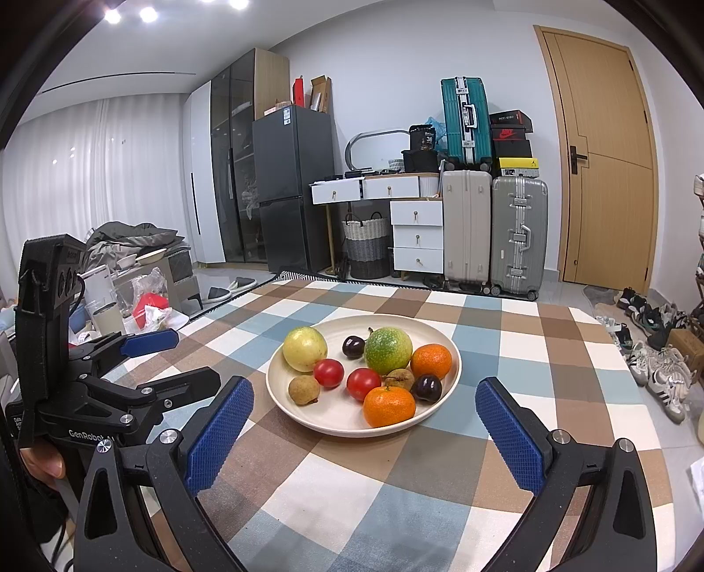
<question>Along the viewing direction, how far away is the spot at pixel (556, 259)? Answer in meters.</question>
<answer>1.67 metres.</answer>
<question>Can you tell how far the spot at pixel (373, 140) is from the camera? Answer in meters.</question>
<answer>That's 1.92 metres.</answer>
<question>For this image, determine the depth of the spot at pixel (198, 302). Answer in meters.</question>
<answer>I'd say 1.75 metres.</answer>
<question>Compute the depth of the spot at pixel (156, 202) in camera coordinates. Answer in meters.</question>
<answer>The spot at pixel (156, 202) sits about 2.39 metres away.</answer>
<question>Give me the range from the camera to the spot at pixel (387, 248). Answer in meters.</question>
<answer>Roughly 1.94 metres.</answer>
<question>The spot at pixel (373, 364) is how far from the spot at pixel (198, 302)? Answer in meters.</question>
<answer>Estimated: 1.96 metres.</answer>
